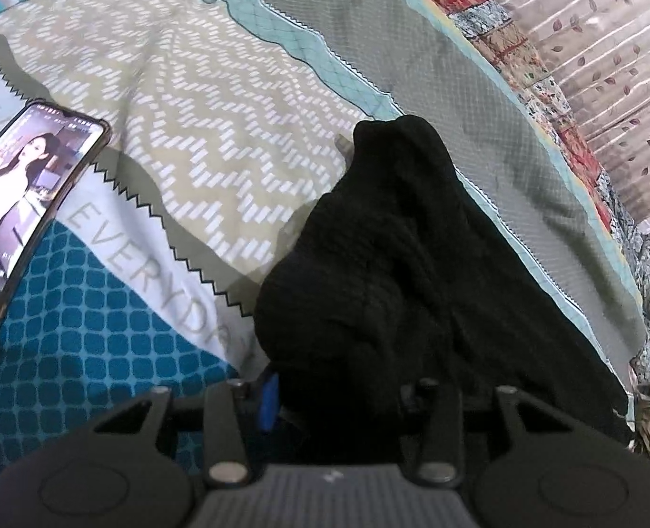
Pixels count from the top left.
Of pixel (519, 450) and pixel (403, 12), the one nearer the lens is pixel (519, 450).
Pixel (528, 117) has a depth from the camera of 54.7cm.
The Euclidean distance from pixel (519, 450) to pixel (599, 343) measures 73.9cm.
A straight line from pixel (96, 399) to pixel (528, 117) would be 72.0cm long.
